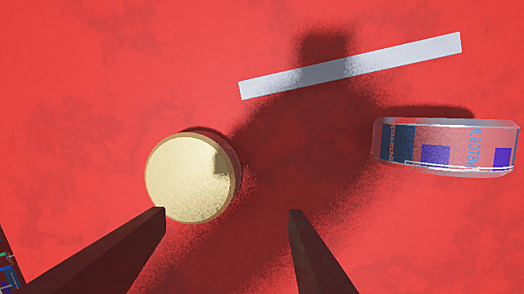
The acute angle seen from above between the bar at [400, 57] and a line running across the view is 11 degrees.
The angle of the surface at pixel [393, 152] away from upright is 29 degrees.
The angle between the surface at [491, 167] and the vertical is 77 degrees.
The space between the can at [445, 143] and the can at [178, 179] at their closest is 114 mm.
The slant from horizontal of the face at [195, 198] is 0 degrees.
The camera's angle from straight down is 9 degrees.
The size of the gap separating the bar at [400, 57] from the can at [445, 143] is 42 mm.
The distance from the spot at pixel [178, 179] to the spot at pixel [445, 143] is 198 mm.
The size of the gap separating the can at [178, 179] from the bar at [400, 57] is 42 mm.
